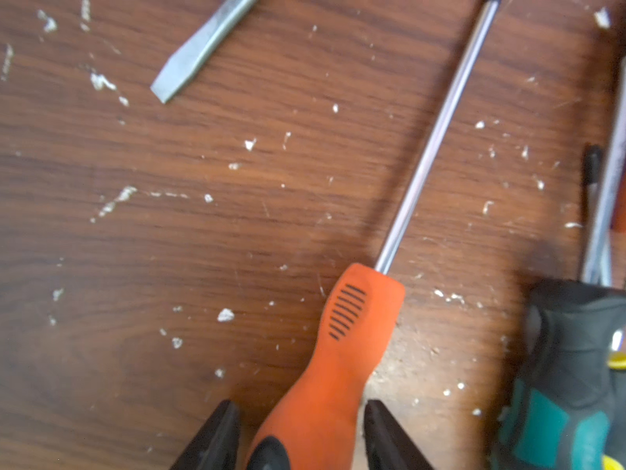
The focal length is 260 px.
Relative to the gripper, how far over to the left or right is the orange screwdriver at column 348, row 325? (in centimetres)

Roughly 1.5 cm right for the orange screwdriver at column 348, row 325.

